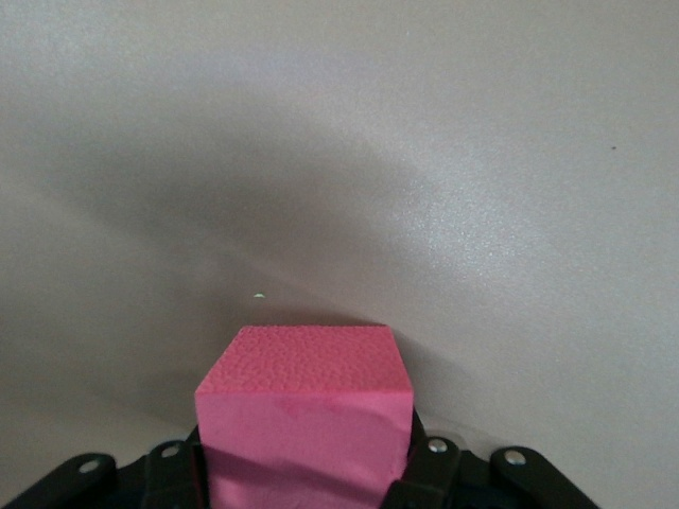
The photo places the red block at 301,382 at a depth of 0.117 m.
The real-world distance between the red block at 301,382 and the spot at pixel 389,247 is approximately 0.067 m.
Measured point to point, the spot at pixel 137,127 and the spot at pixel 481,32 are 0.134 m apart.
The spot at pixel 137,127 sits 0.156 m from the camera.
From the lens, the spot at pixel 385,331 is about 0.159 m away.
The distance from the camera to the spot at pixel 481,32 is 0.149 m.
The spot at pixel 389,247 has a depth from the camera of 0.161 m.
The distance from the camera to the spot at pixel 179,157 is 0.158 m.
